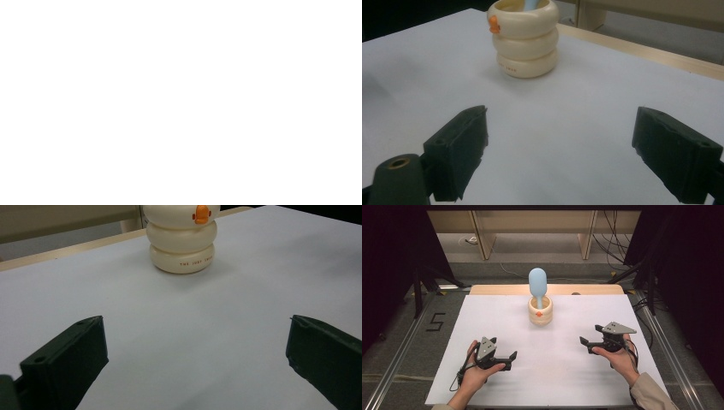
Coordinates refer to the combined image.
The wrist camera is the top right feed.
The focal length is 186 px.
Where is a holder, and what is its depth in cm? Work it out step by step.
Location: (525, 38)
Endpoints: (492, 38), (557, 38)
Span in pixels = 557 − 492 = 65 px
Real span ≈ 9.5 cm
Distance = focal length × real span ÷ span in pixels = 186 × 9.5 ÷ 65 = 27.2 cm
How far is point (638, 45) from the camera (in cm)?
42.1
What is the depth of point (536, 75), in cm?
29.1
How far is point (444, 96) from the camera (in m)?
0.276
